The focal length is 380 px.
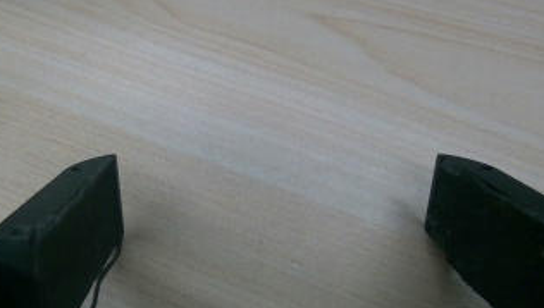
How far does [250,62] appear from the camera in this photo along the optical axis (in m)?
0.131

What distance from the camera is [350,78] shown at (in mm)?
129

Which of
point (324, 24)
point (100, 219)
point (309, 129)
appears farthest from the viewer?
point (324, 24)

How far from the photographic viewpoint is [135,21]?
13.8cm

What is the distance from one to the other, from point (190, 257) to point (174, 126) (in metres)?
0.042

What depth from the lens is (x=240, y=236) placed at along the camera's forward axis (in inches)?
4.06

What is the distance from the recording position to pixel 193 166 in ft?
0.367

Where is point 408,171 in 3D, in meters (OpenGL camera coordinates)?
(0.040, -0.005, -0.114)

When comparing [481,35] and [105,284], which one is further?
[481,35]

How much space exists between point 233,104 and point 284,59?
26 mm

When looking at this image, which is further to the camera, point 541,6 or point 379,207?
point 541,6

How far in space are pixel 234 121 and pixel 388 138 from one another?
0.048m

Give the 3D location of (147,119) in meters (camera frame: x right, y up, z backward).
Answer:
(-0.041, 0.011, -0.119)

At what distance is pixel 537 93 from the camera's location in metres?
0.129

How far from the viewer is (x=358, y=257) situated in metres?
0.102

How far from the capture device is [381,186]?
0.367 feet

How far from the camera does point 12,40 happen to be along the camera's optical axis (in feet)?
0.431

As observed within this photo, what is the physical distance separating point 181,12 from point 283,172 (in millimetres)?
76

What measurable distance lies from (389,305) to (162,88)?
94 mm

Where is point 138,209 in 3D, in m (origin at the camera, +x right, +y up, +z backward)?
(-0.038, -0.016, -0.105)

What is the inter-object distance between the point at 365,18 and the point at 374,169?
2.45 inches

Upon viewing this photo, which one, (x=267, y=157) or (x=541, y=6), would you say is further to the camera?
(x=541, y=6)

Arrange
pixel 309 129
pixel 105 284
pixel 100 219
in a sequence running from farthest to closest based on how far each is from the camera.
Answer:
pixel 309 129 > pixel 105 284 > pixel 100 219
